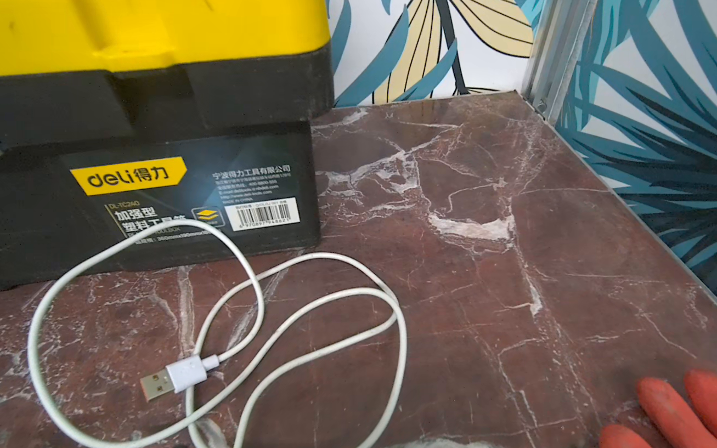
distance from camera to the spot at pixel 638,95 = 34.3 cm
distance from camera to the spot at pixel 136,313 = 23.3 cm
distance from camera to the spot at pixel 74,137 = 17.0 cm
